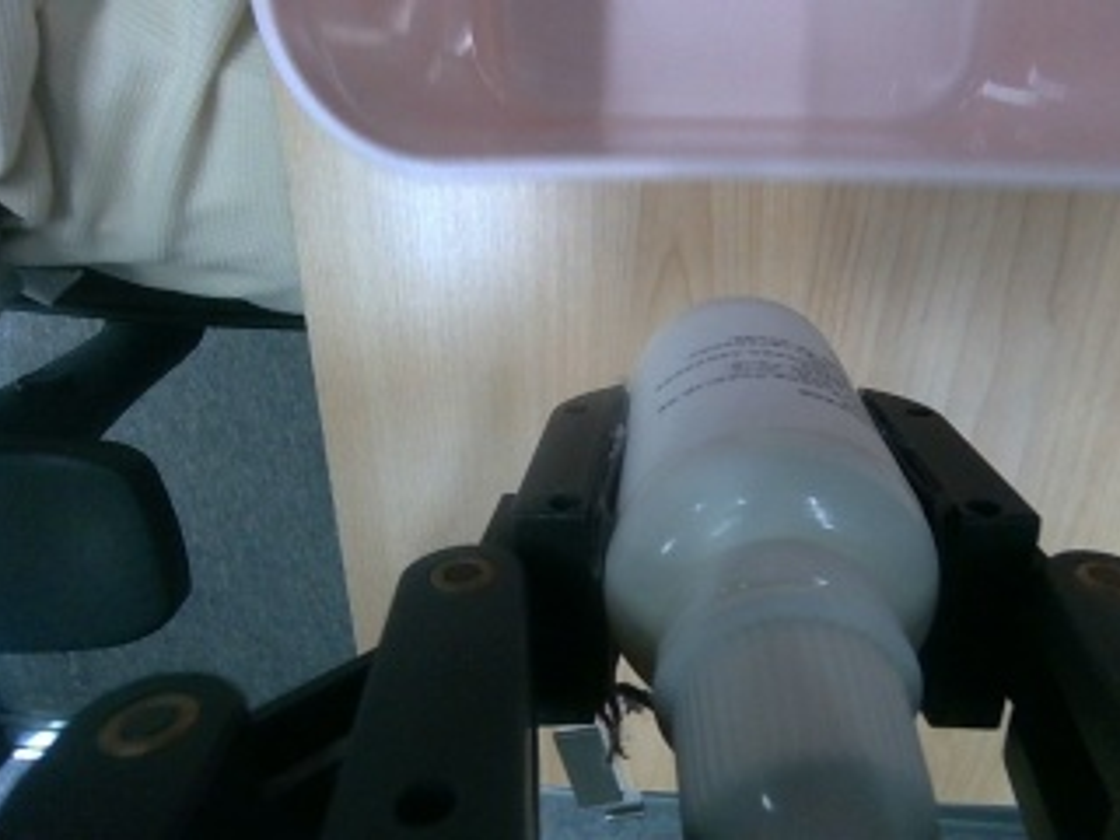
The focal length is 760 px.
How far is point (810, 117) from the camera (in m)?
0.23
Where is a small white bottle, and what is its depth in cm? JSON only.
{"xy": [771, 579], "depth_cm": 6.4}
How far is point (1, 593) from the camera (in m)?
0.29
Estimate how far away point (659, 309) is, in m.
0.26
